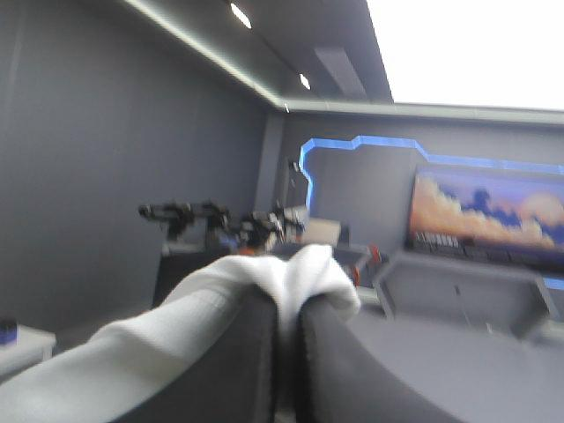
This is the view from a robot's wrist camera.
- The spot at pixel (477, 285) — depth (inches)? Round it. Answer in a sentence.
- The camera is separated from the spot at pixel (477, 285) by 131 in.
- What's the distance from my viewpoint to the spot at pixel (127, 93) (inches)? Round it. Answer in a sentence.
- Measured from the camera, the spot at pixel (127, 93) is 123 in away.
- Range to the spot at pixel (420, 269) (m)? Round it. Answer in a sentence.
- The camera is separated from the spot at pixel (420, 269) by 3.46 m.
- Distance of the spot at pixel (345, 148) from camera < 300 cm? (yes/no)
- no
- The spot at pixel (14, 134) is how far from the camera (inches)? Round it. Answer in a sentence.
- The distance from the camera to the spot at pixel (14, 134) is 96 in.
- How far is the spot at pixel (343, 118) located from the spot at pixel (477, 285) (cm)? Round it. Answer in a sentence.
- A straight line from the spot at pixel (343, 118) to the spot at pixel (477, 285) would be 219 cm long.
